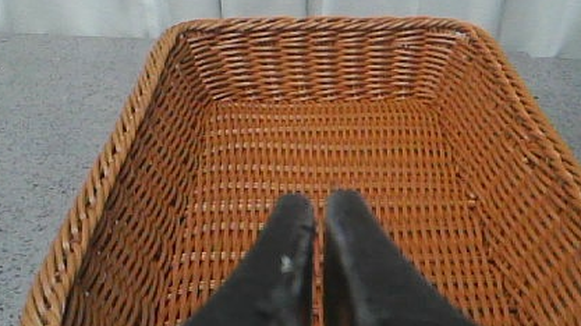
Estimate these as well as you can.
Measured left/right from the fingertips, the brown basket located at (410, 113) sits 74 mm right.
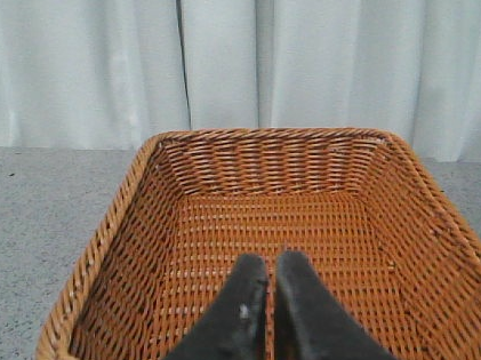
Measured left/right from the fingertips, the brown basket located at (349, 197) sits 81 mm right.
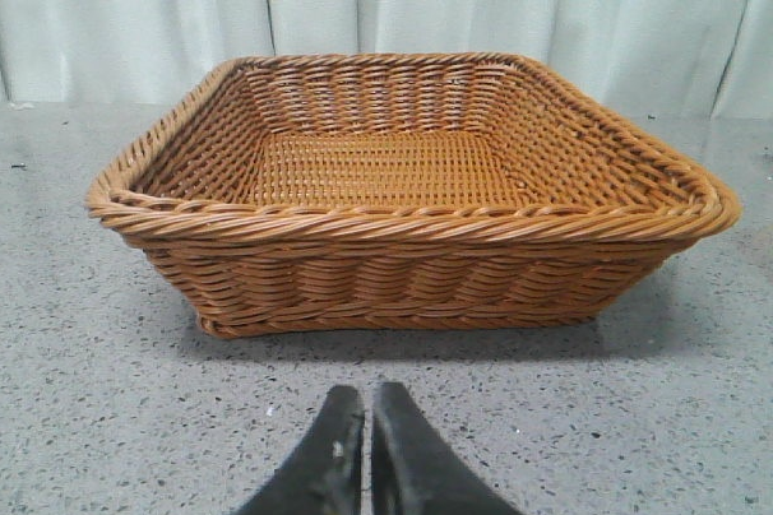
Measured left/right from the fingertips, the brown basket located at (315, 191) sits 27 mm left.
